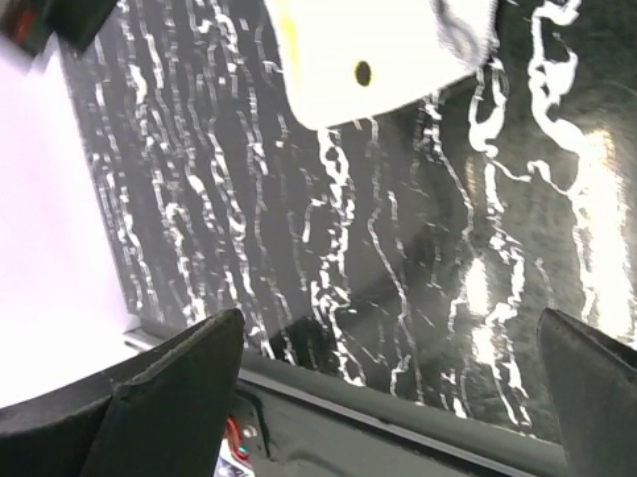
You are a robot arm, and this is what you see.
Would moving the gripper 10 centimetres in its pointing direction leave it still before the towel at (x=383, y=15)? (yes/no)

Yes

